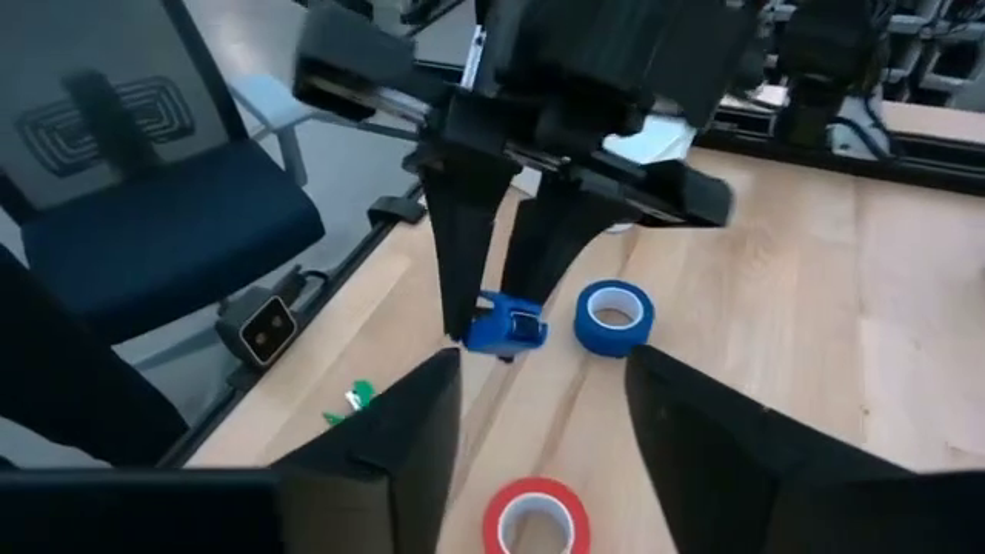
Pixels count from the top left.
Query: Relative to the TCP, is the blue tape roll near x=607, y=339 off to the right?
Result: Yes.
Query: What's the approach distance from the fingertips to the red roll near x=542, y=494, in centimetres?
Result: 13.4
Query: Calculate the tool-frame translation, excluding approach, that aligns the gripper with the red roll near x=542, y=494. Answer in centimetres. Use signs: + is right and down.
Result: (1.7, 16.5)
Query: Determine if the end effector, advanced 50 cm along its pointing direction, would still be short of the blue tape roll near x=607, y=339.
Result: No.
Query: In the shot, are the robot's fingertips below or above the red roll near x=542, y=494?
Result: Above.
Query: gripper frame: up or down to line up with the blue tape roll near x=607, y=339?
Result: down
